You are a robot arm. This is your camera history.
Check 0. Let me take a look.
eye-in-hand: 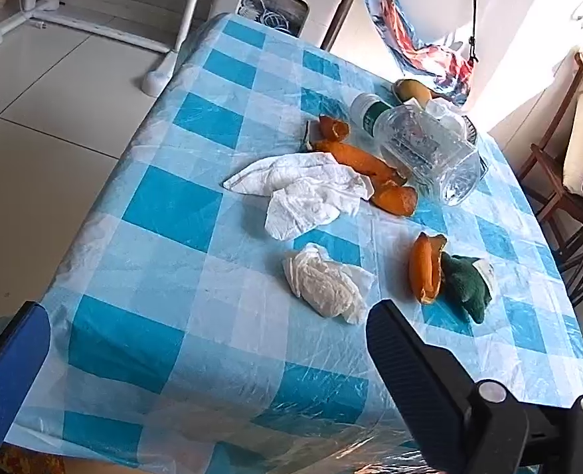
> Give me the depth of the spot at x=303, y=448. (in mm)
252 millimeters
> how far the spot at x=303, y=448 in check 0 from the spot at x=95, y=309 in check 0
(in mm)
165 millimeters
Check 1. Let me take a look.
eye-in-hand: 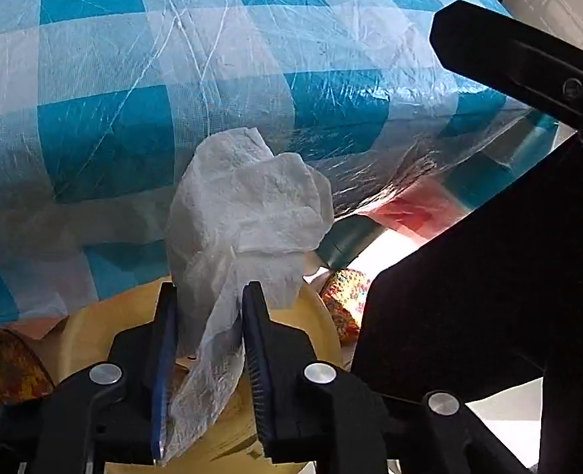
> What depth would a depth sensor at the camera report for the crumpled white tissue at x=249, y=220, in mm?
135 millimeters
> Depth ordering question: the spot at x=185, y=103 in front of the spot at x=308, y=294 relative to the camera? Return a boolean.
True
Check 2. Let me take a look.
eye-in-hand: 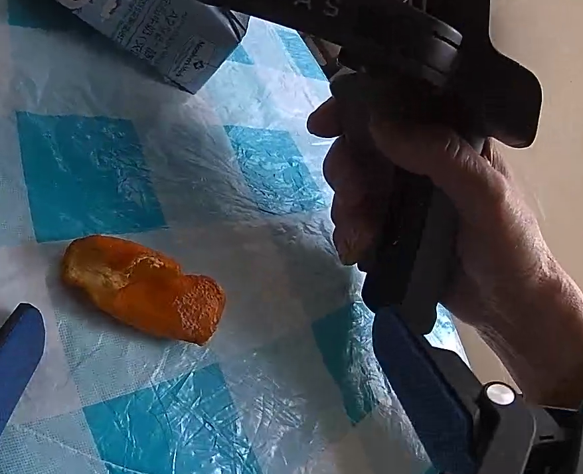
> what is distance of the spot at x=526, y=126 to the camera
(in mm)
120 millimeters
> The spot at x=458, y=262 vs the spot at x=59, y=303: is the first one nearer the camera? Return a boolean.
False
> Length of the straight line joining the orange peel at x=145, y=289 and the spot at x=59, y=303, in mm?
30 millimeters
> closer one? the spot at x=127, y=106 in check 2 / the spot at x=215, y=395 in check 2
The spot at x=215, y=395 in check 2
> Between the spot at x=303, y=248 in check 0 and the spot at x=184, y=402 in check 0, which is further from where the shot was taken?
The spot at x=303, y=248 in check 0
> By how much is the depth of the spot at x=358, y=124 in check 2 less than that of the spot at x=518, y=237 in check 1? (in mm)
141 millimeters
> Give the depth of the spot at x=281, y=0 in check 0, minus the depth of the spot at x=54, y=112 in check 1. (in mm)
962 millimeters
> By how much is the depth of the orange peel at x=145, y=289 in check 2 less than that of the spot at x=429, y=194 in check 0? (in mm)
238 millimeters
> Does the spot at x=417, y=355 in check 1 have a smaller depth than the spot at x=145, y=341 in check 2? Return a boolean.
False
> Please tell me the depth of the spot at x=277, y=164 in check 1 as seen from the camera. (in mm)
143 millimeters
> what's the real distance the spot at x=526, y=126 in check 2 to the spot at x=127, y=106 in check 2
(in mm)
168 millimeters
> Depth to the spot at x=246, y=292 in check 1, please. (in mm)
120 millimeters
